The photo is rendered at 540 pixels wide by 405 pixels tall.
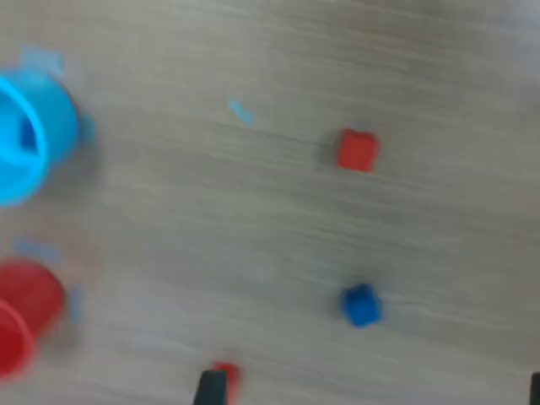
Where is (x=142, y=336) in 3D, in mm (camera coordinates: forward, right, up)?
(502, -123, -128)

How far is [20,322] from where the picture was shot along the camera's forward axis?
41.1 centimetres

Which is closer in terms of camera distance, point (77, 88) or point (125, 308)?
point (77, 88)

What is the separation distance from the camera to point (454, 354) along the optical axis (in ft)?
1.583

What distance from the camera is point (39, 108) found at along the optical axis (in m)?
0.353

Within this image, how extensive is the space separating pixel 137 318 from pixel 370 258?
0.227 meters

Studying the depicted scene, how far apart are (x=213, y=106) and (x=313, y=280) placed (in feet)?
0.581

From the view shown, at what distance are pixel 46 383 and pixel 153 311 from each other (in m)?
0.151

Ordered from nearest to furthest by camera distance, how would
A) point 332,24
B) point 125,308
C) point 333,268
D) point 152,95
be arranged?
point 332,24, point 152,95, point 333,268, point 125,308

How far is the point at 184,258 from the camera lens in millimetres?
465

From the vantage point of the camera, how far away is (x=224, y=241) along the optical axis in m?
0.455

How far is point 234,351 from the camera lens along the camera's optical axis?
0.500 meters

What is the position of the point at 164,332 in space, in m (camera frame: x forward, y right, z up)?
(0.498, -0.100, -0.123)

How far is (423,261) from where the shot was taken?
17.61 inches

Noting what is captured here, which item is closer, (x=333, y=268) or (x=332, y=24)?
(x=332, y=24)

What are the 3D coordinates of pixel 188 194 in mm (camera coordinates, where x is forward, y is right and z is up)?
(440, -69, 8)

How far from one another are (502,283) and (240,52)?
0.967 ft

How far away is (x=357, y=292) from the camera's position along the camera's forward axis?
454mm

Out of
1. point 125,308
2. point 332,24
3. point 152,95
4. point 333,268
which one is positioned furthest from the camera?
point 125,308

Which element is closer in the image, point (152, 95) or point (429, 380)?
point (152, 95)

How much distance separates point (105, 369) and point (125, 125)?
10.05 inches

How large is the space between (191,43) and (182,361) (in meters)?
0.302

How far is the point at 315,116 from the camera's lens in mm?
405
